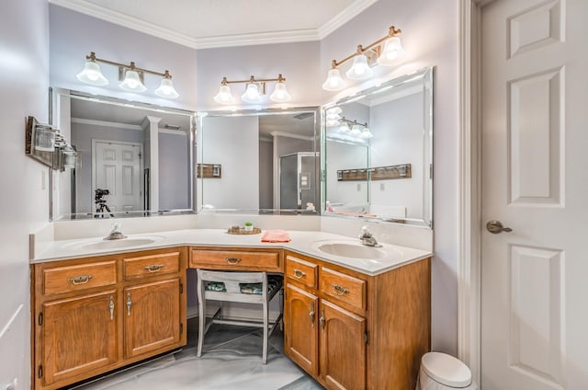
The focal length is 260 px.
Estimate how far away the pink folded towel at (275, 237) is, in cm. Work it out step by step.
Opposite edges: (261, 236), (290, 236)
Actual size ≈ 20.8 cm
Size in the image = 290 - 261 = 29 px
Depth = focal length × actual size / size in the image = 260 × 20.8 / 29 = 186.5 cm
